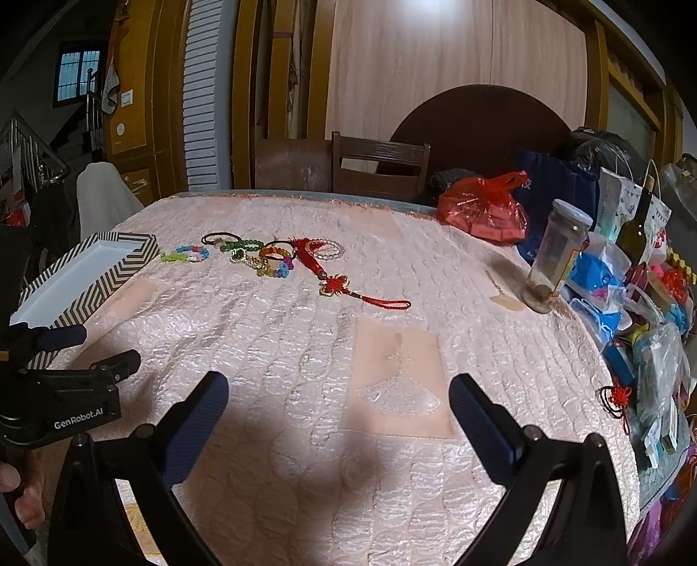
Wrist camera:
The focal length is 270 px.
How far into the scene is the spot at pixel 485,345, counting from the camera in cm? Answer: 27.8 centimetres
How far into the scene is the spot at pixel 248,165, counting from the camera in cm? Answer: 106.6 centimetres
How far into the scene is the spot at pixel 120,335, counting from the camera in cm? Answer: 23.6 centimetres
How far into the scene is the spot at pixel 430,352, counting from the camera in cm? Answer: 26.7 centimetres
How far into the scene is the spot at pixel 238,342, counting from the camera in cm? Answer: 26.1 centimetres
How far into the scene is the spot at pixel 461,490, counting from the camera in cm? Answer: 15.0 centimetres
